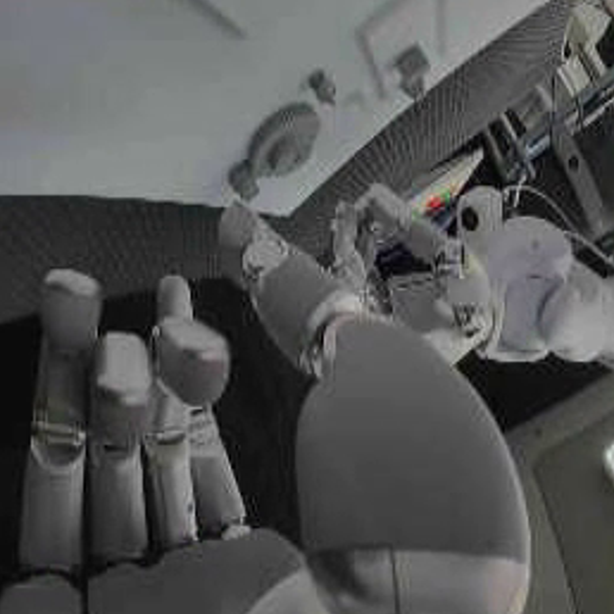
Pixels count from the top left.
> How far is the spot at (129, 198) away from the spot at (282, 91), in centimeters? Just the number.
11.6
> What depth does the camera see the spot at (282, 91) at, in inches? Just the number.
7.6
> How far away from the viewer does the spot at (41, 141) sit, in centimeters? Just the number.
10.6
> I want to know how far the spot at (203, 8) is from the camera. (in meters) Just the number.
0.112
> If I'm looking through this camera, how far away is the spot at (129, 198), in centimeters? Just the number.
18.7
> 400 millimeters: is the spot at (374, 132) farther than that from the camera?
nope
